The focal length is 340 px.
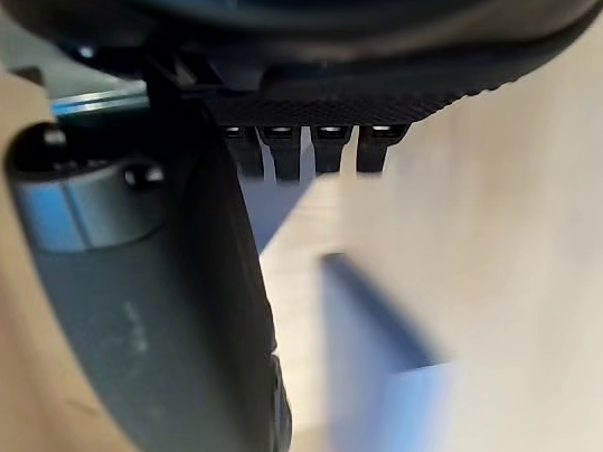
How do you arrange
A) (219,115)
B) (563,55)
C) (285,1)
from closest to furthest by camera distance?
(285,1), (219,115), (563,55)

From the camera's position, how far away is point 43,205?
0.043m

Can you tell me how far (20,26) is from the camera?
0.046 m

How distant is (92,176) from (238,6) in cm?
2.7

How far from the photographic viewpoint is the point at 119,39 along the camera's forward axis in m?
0.046

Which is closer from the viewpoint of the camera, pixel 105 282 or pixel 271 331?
pixel 105 282

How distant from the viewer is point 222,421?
2.53 inches

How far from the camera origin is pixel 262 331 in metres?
0.074

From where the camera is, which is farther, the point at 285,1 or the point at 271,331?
the point at 271,331

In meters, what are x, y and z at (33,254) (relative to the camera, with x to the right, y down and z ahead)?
(-0.036, 0.004, 0.047)

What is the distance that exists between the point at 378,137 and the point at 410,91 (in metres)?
0.055

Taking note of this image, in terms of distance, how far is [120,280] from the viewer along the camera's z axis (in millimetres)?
48

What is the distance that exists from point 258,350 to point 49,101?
56 millimetres

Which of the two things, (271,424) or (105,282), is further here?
(271,424)

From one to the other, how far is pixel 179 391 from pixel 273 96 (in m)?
0.054

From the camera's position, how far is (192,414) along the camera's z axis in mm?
61

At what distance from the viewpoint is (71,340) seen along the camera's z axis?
52mm

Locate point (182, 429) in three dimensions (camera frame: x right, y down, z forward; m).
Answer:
(-0.022, 0.037, 0.062)

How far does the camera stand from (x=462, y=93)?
0.212ft

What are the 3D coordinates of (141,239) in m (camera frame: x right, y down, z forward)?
(-0.021, 0.002, 0.046)

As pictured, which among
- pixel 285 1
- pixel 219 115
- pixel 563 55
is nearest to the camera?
pixel 285 1
